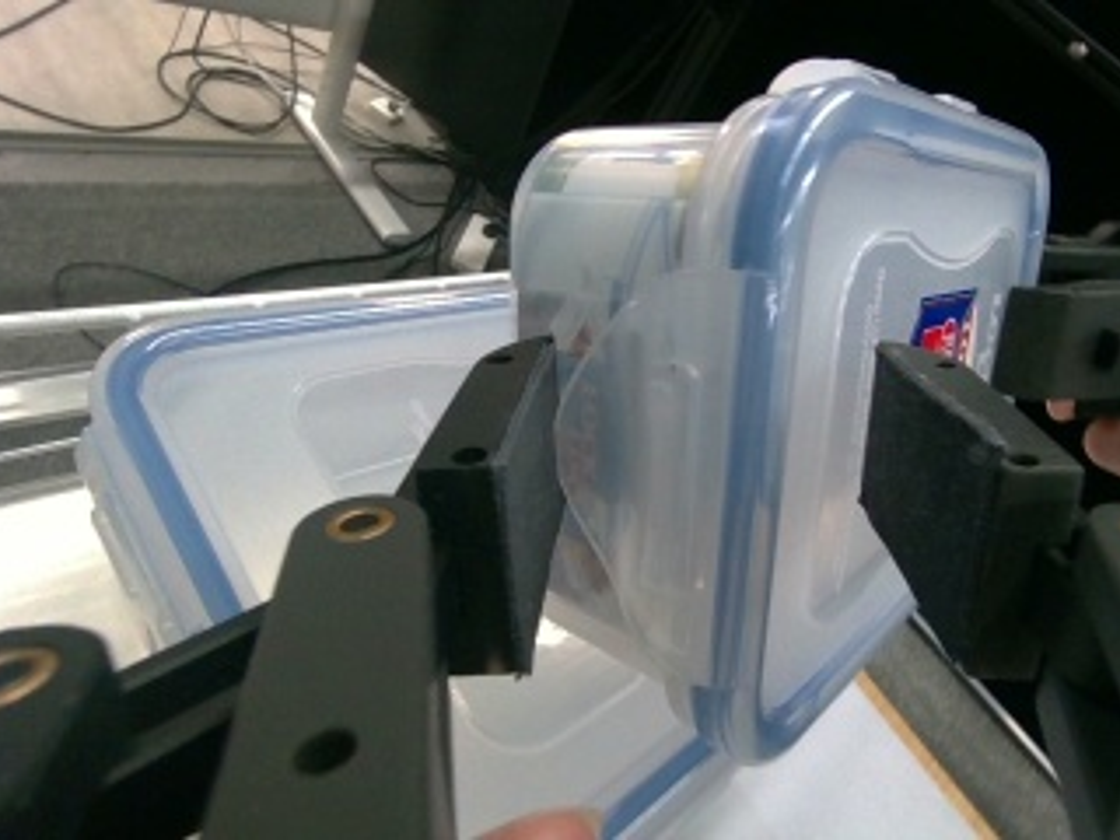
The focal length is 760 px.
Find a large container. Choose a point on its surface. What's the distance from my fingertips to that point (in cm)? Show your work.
Where the fingertips would meet: pixel (732, 433), depth ≈ 11.2 cm
Large container: pixel (817, 229), depth ≈ 10.3 cm
Ahead = object depth - fingertip depth = 10.3 - 11.2 = -0.9 cm
Right of the fingertips ≈ 1.1 cm
Down from the fingertips ≈ -2.8 cm
Distance = √(ahead² + right² + down²) = √((-0.9)² + 1.1² + (-2.8)²) = 3.1 cm
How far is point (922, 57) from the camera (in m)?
1.123
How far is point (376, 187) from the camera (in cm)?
171.8
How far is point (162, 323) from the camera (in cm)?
14.2
